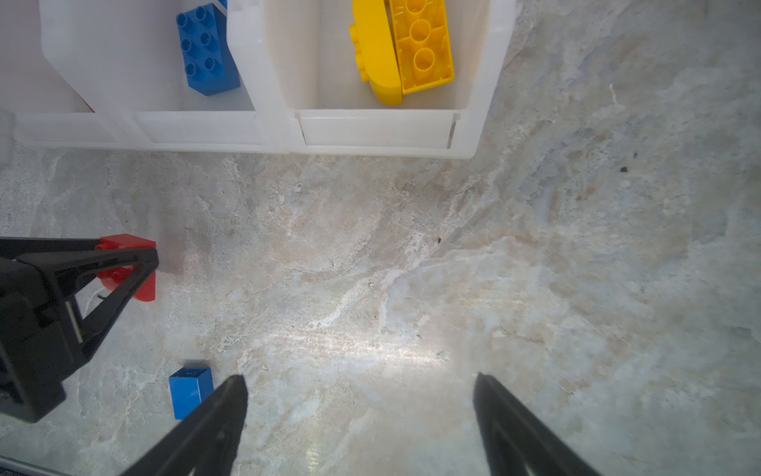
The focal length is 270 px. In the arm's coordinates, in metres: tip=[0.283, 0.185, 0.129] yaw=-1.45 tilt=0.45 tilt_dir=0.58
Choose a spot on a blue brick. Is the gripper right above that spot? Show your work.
Blue brick: at (191, 385)
Where the gripper would land: (391, 297)
Error right in the picture ~ -0.175 m
Error up in the picture ~ -0.080 m
Picture right, in the arm's axes = (cos(yaw), sin(yaw)) = (cos(-1.45), sin(-1.45)) = (0.121, -0.993)
Picture up, in the arm's axes = (-sin(yaw), cos(yaw)) = (0.993, 0.121)
Move = error right * picture right + error up * picture up = -0.175 * (0.121, -0.993) + (-0.080) * (0.993, 0.121) = (-0.101, 0.164) m
Goal = tip + move = (0.283, 0.185) + (-0.101, 0.164) = (0.182, 0.349) m
Length of the move = sqrt((-0.101)**2 + 0.164**2) = 0.193 m
Lined up (within 0.02 m)? 0.193 >= 0.02, so no
